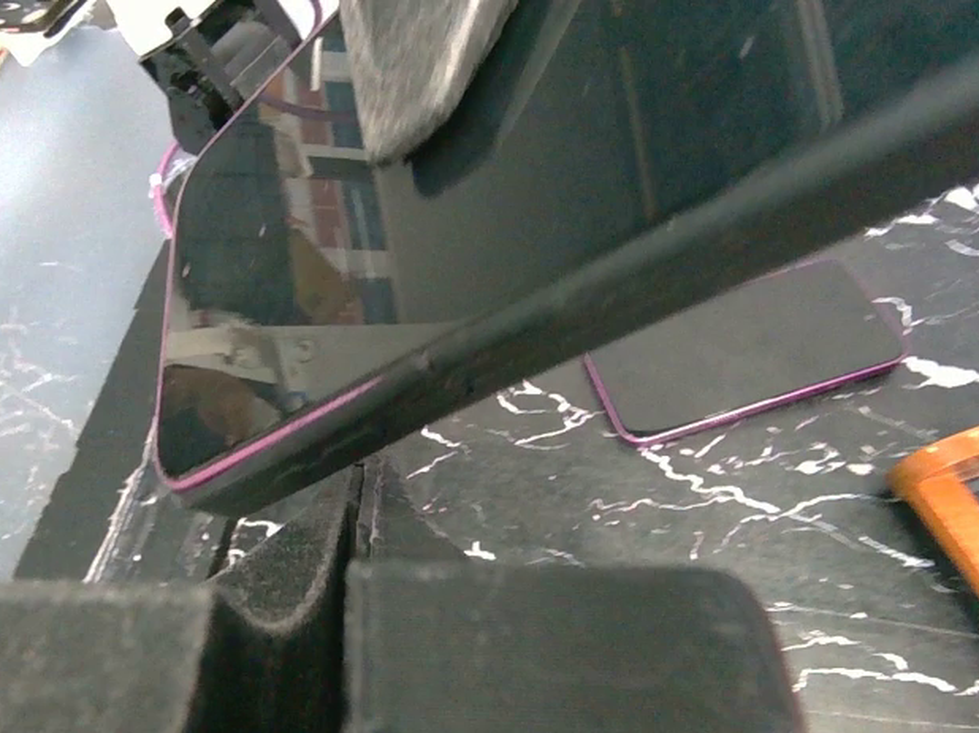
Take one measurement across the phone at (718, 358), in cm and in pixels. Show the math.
True size ≈ 14.8 cm
Opposite edges: (600, 397), (877, 307)
Size in the image = sqrt((877 - 600)^2 + (397 - 307)^2) = 291 px
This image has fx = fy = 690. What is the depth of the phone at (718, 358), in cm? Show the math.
Distance from the camera = focal length * true size / size in the image = 690 * 14.8 / 291 = 35.1 cm
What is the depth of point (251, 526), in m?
0.37
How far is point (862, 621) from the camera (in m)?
0.29
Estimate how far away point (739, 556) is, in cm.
31.1
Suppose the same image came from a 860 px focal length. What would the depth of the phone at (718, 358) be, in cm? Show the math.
Distance from the camera = focal length * true size / size in the image = 860 * 14.8 / 291 = 43.7 cm
